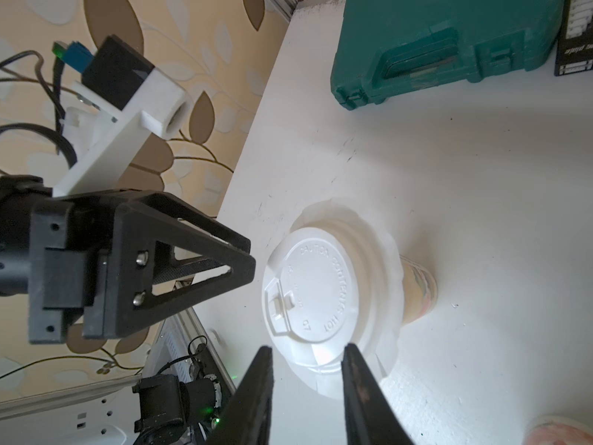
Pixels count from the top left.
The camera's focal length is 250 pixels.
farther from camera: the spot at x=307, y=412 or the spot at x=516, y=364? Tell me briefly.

The spot at x=307, y=412 is more distant.

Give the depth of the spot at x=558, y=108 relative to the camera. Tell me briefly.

It's 23.0 cm away.

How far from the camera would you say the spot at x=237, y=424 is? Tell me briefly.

That's 6.2 cm.

